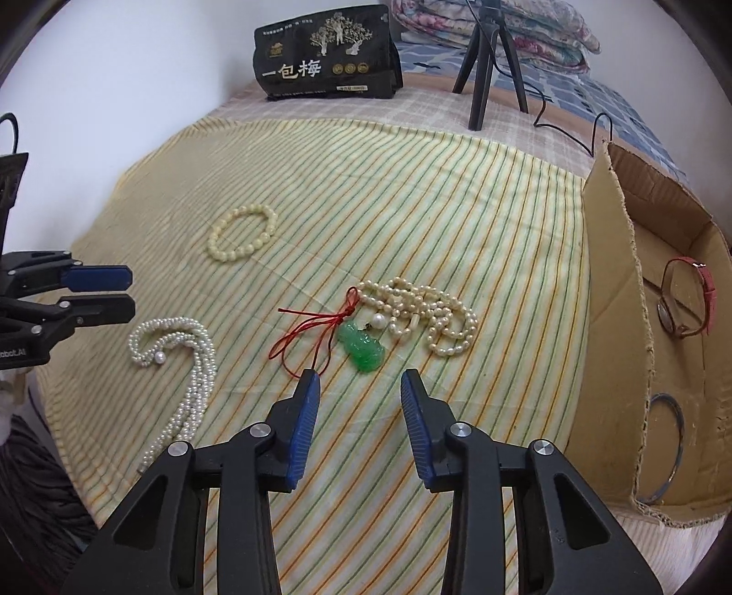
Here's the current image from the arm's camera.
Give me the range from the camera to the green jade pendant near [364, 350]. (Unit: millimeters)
The camera is 143 millimeters from the green jade pendant near [364, 350].
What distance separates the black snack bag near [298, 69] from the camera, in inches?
About 12.3 inches from the camera.
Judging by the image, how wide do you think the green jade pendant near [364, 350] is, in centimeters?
Just about 1.5 centimeters.
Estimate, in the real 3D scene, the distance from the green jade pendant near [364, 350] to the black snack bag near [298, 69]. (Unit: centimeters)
About 42.9 centimeters, straight-line.
